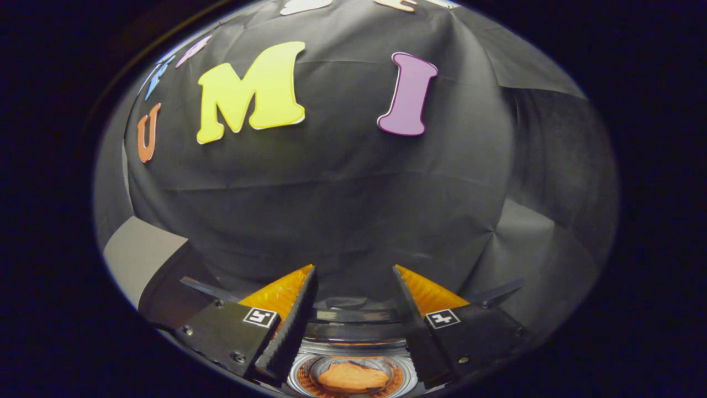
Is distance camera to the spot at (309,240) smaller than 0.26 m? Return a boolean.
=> false
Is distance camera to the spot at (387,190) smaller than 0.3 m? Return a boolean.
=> false
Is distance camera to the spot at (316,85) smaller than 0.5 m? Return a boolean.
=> true
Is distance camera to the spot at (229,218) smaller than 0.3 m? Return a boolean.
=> false
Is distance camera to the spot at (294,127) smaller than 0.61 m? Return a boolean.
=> true
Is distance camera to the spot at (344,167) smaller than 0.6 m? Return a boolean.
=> true
